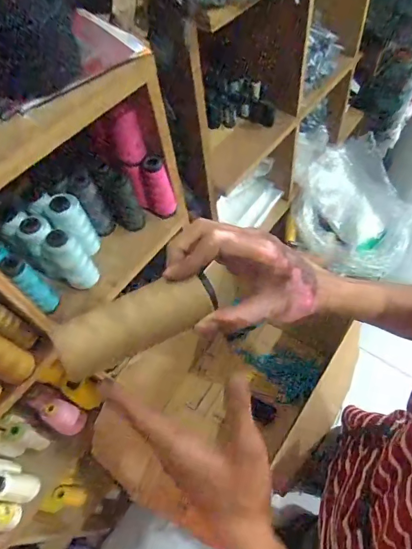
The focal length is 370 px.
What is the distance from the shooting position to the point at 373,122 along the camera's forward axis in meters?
1.578

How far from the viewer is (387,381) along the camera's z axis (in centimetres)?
94.3

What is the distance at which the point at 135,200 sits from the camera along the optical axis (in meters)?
0.712

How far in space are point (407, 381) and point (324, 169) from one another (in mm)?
664

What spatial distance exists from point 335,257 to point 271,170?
319mm

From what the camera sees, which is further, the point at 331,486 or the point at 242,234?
the point at 331,486

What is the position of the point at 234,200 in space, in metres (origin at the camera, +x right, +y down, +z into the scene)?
(0.100, -0.214, 1.151)

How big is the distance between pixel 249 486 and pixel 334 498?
33.0 cm

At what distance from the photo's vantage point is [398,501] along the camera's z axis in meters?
0.324

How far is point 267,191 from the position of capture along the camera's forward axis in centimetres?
114.2

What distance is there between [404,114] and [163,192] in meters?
1.403

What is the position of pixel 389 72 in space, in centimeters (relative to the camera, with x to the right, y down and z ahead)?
(70.9, -75.9, 139.7)

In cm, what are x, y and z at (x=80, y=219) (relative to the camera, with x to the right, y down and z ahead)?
(-19.8, -8.5, 67.4)

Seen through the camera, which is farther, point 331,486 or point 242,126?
point 242,126

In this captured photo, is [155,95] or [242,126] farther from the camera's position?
[242,126]

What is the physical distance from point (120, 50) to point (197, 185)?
1.098 ft

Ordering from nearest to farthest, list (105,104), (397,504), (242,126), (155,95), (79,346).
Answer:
(79,346)
(397,504)
(105,104)
(155,95)
(242,126)

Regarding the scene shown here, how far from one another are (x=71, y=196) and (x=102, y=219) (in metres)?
0.066

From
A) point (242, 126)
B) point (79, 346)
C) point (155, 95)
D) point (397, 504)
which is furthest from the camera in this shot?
point (242, 126)

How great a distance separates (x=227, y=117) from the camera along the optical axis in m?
0.945

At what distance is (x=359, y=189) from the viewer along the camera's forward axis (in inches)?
44.11

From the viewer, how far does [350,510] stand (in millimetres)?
443

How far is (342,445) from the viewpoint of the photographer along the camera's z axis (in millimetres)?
567
